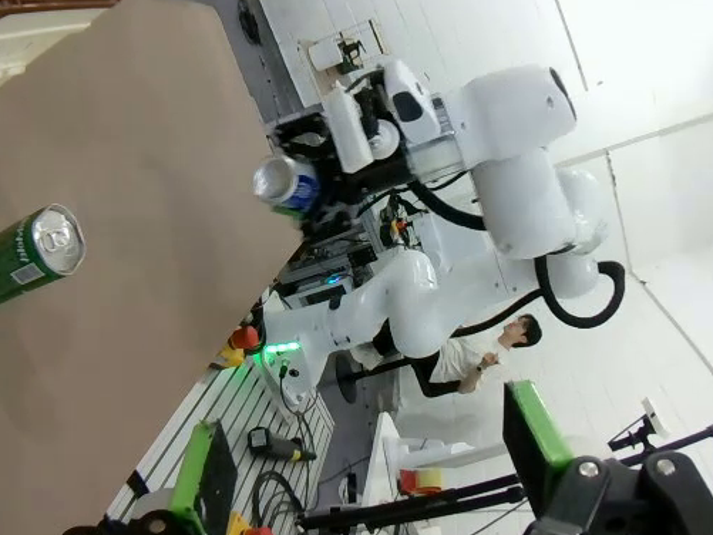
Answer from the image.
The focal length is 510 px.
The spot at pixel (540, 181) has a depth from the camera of 47.1 centimetres.
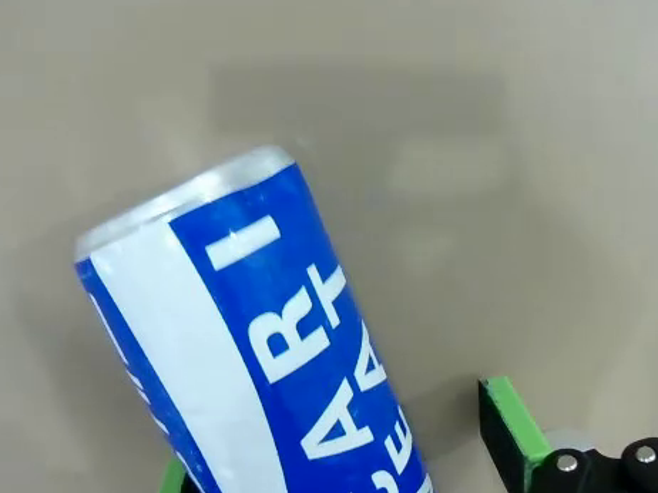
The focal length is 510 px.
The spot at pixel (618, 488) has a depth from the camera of 8.8 centimetres.
